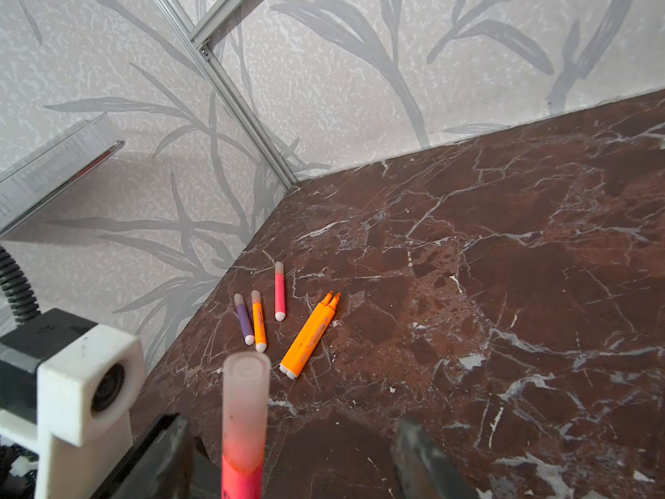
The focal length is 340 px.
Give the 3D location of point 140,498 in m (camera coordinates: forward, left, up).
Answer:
(0.063, 0.037, -0.045)

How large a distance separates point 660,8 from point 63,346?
2.057ft

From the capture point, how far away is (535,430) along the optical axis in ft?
0.900

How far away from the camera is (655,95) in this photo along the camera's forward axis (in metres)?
0.441

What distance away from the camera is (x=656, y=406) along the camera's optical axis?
0.253m

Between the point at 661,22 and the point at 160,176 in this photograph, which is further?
the point at 160,176

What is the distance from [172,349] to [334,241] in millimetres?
370

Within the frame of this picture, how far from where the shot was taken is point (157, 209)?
688 mm

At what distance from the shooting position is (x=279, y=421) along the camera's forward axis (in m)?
0.393

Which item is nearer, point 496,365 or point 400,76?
point 496,365

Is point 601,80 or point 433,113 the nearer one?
point 601,80

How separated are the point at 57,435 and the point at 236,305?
49.6 cm

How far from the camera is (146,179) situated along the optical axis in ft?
2.199

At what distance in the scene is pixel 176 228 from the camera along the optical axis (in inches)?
28.25

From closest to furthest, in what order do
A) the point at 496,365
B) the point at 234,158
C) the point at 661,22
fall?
the point at 496,365
the point at 661,22
the point at 234,158

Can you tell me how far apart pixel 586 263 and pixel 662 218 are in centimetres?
6.9

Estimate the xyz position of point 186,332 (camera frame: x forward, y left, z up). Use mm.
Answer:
(647, 292, -153)

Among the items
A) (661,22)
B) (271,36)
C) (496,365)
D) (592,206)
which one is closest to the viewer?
(496,365)

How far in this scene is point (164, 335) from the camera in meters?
0.699

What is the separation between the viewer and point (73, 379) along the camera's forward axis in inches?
4.22

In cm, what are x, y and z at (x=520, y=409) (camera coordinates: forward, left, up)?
(28.8, -14.2, -11.4)

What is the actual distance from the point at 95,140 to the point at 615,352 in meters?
0.679

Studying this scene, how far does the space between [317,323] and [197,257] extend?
427 millimetres
